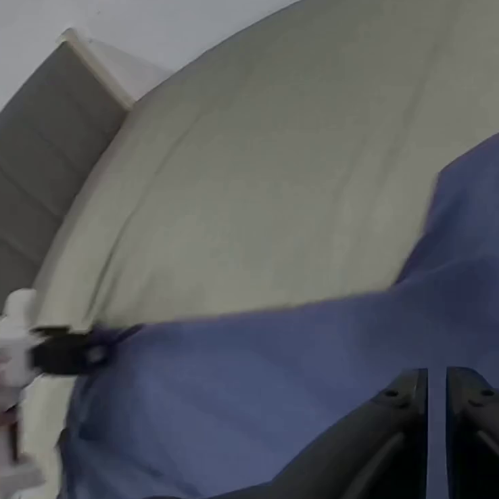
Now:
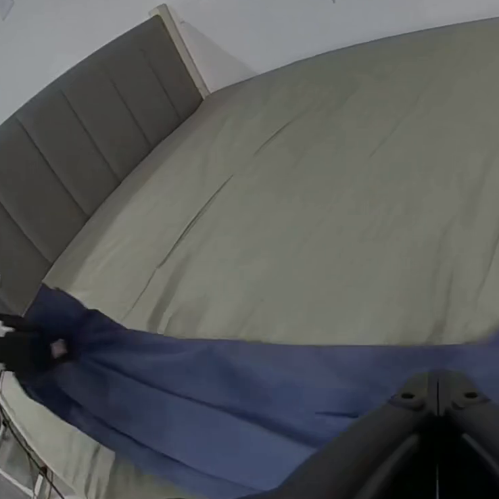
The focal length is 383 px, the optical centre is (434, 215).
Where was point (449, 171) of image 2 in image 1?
[320, 166]
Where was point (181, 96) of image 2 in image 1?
[104, 116]
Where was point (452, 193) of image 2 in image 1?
[318, 196]
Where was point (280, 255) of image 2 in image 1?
[171, 293]
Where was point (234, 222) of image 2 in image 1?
[139, 257]
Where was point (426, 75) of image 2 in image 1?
[316, 44]
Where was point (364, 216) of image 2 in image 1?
[237, 237]
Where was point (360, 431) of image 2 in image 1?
on the gripper
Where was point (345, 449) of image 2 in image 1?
on the gripper
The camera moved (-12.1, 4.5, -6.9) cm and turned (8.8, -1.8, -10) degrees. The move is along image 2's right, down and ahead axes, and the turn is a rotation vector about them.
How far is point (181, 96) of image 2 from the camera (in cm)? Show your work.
In image 1: (104, 116)
Lens distortion: too large to triangulate
Depth ≈ 107.5 cm
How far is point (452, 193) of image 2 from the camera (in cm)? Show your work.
In image 1: (318, 196)
Lens distortion: small
Without the rotation = (318, 196) rotated by (-8.8, 1.8, 10) degrees = (331, 236)
Disparity in x = 331 − 452 = -121 px
Pixels from centre = 331 − 434 = -103 px
Depth = (focal length × move right − pixels from centre × move ahead) / disparity = (383 × (-12.1) − (-103) × (-6.9)) / (-121) = (-4634.3 − 710.7) / (-121) = -5345 / (-121) = 44.2 cm
